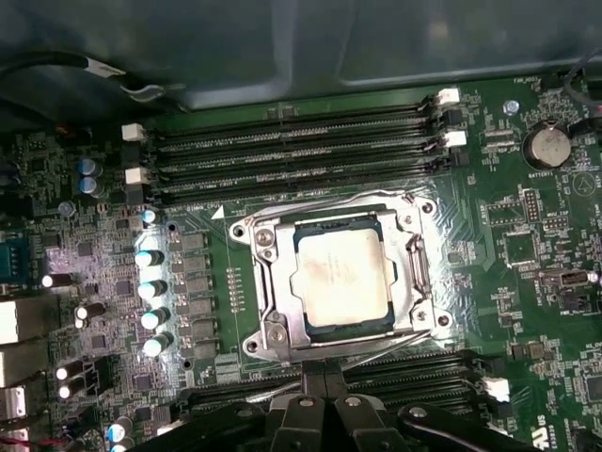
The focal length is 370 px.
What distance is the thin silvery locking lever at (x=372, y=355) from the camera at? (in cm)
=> 18.0 centimeters
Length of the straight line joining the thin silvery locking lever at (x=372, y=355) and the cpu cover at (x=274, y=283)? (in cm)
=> 5.9 centimeters
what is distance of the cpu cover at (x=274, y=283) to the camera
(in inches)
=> 7.0 inches
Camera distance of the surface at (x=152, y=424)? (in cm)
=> 17.5 centimeters
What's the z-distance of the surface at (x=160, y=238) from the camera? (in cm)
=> 18.1 centimeters
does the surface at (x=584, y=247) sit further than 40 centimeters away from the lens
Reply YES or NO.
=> NO
